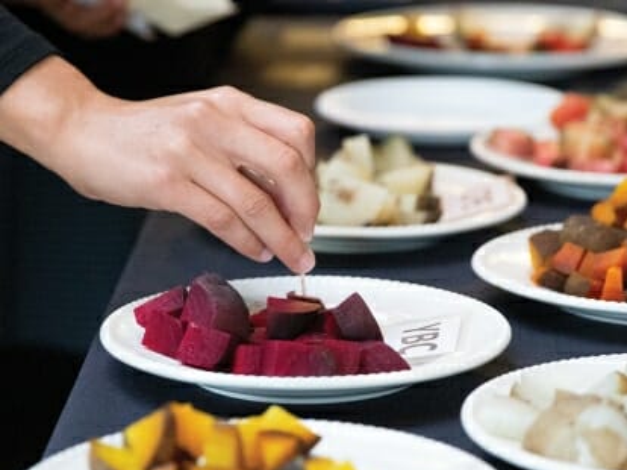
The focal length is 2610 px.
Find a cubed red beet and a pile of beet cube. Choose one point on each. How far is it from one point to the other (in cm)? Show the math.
Cubed red beet: pixel (296, 360), depth ≈ 141.6 cm
Pile of beet cube: pixel (265, 334), depth ≈ 146.6 cm
Difference across the image ≈ 2.2 cm
Depth difference = 146.6 - 141.6 = 5.0 cm
Straight-line distance = √(difference across the image² + depth difference²) = √(2.2² + 5.0²) = 5.5 cm
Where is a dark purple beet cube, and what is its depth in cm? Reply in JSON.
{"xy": [217, 307], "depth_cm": 144.4}
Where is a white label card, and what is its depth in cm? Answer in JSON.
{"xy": [424, 337], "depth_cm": 150.8}
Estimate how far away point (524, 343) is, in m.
1.552
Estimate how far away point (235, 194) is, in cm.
148.3
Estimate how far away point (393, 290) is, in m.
1.600
